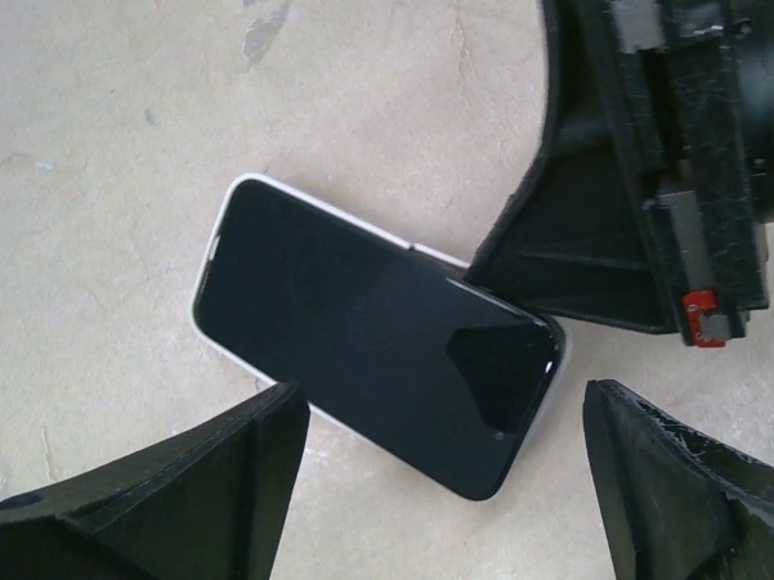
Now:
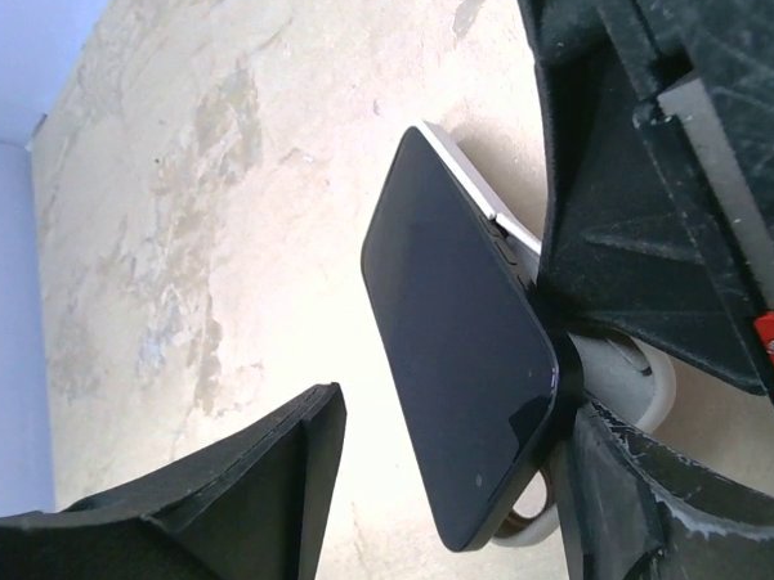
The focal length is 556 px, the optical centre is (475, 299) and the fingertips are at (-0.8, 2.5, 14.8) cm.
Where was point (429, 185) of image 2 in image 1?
[284, 217]
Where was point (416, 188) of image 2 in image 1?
[265, 218]
